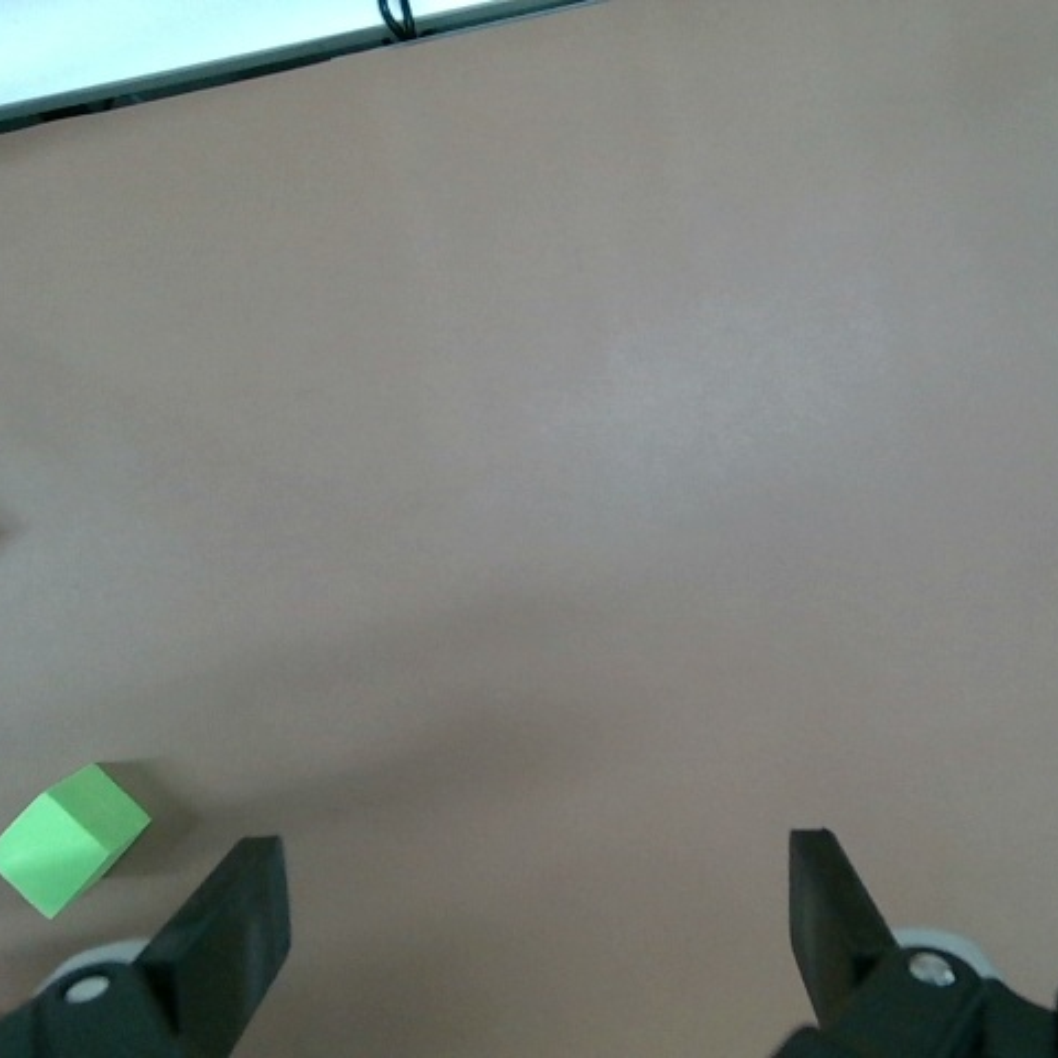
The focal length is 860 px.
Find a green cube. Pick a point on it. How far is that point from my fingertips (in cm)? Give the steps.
Where the fingertips would meet: pixel (542, 843), depth ~ 16.4 cm
Green cube: pixel (80, 825), depth ~ 55.0 cm
Ahead = object depth - fingertip depth = 55.0 - 16.4 = 38.6 cm
Right of the fingertips ~ -32.6 cm
Down from the fingertips ~ 13.1 cm
Straight-line distance = sqrt(ahead**2 + right**2 + down**2) = sqrt(38.6**2 + (-32.6)**2 + 13.1**2) = 52.2 cm
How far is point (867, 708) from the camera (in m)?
0.62
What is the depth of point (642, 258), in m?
0.60
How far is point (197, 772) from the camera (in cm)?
60.8
